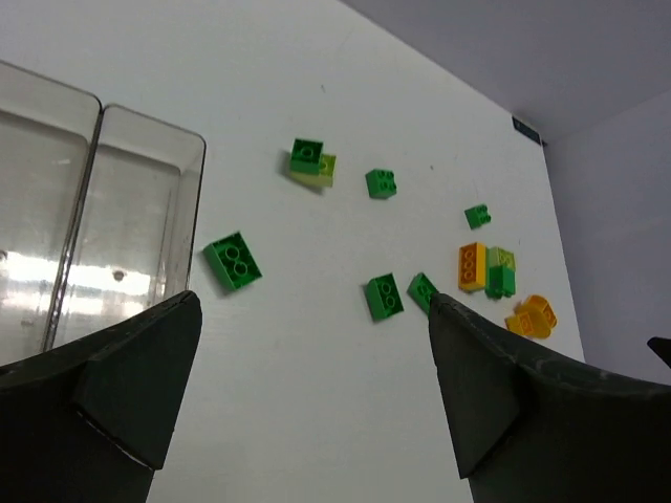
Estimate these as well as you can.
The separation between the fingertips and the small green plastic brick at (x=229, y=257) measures 23.3 cm.
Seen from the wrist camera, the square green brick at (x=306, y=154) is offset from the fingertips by 2.0 cm left.
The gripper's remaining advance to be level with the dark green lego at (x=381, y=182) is 31.6 cm.
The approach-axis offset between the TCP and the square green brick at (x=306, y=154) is 28.5 cm.
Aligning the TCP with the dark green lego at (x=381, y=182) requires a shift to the right.
